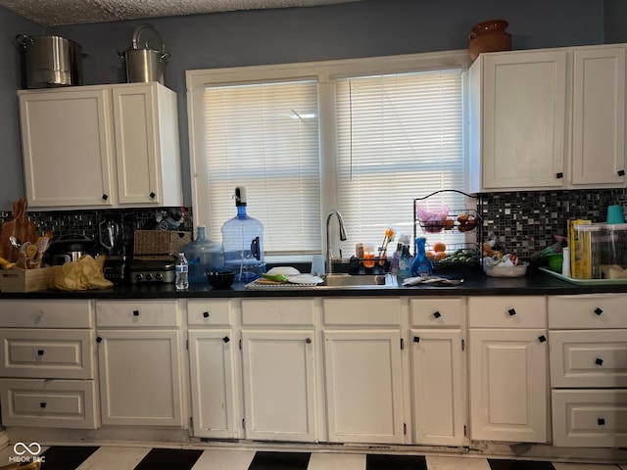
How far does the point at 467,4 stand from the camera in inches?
108

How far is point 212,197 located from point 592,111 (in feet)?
7.43

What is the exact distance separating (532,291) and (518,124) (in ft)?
2.98

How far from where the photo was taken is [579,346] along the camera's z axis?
7.11 ft

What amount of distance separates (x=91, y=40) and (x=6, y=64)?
53 cm

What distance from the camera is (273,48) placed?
9.53 ft

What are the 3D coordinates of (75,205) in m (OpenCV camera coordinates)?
(-1.45, -0.18, 2.80)

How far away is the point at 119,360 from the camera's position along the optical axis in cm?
246

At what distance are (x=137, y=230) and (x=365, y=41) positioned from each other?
6.00 ft

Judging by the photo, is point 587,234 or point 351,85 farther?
point 351,85

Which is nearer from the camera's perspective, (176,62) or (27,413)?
(27,413)

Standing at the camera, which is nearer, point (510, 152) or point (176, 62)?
point (510, 152)

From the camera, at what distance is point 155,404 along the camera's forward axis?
8.04 ft

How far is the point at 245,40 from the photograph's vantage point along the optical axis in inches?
115

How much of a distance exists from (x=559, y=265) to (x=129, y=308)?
91.9 inches

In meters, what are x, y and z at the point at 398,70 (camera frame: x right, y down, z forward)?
(0.52, -1.00, 2.80)

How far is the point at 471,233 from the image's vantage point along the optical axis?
9.29ft

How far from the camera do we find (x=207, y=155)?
301 cm

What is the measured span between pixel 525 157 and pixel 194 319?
1.97 meters

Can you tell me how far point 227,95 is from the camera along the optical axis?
297 cm

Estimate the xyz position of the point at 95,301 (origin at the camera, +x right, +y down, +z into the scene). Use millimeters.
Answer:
(-1172, 355, 2459)
